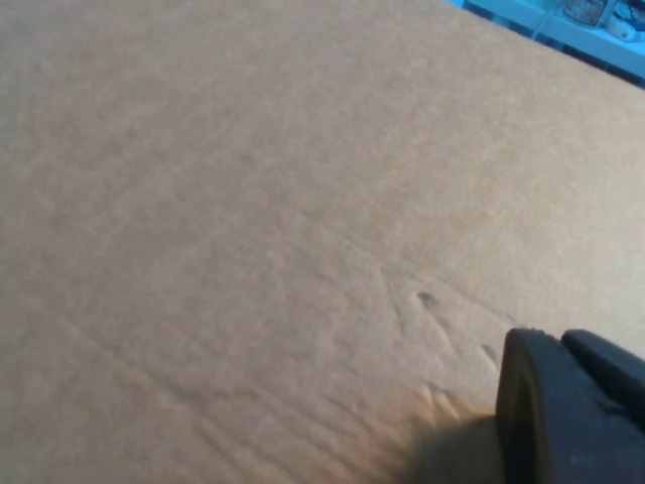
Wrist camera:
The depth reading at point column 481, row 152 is 223 millimeters.
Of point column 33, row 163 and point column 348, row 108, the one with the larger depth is point column 348, row 108.
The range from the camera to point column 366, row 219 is 188 millimeters.
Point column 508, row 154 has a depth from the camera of 226 millimeters.
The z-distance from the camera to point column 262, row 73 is 232 millimeters.
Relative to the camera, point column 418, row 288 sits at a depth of 173 millimeters.
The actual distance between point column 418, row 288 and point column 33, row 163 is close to 116 millimeters.
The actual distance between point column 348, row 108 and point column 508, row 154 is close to 61 millimeters.
